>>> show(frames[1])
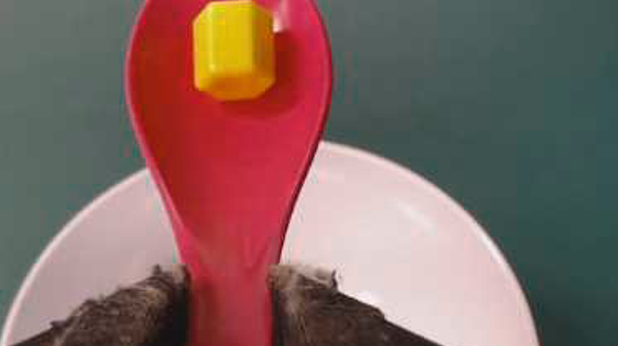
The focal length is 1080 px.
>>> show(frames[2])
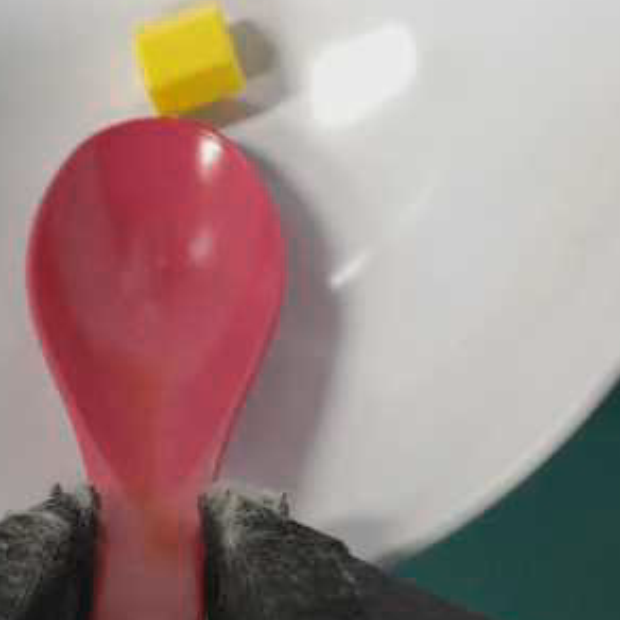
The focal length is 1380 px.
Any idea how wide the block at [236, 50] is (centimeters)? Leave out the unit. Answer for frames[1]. 1.1
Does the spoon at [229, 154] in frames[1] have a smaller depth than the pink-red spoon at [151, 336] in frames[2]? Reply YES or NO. YES.
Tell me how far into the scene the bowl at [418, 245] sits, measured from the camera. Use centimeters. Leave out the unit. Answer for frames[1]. 33.5
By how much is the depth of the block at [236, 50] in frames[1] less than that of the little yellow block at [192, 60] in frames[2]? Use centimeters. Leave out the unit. 6.4
